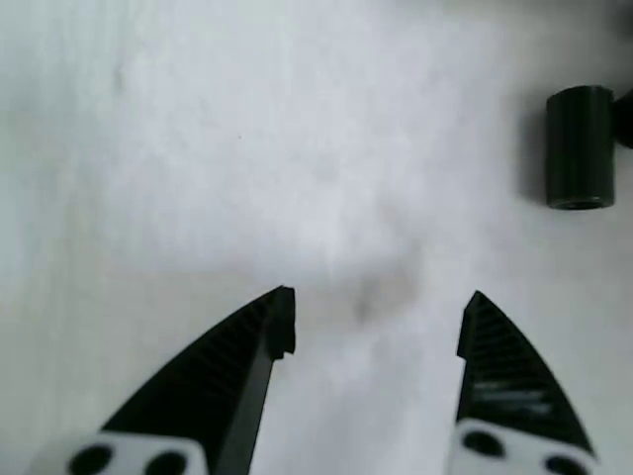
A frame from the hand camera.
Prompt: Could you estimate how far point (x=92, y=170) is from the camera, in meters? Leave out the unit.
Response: 0.155

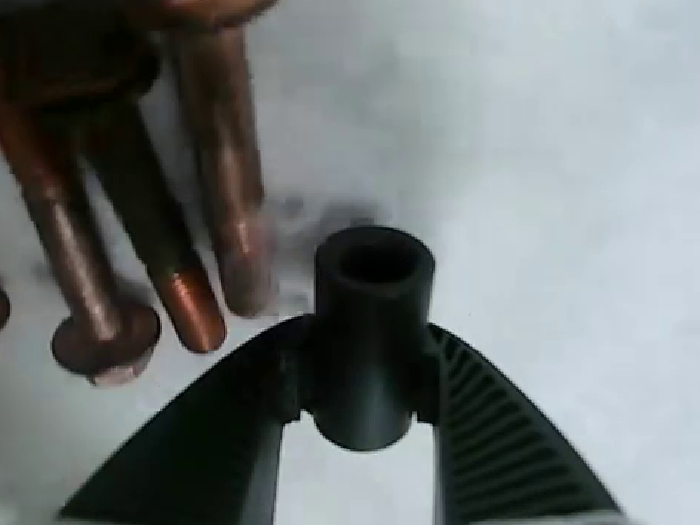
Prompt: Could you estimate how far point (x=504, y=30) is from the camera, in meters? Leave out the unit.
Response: 0.097

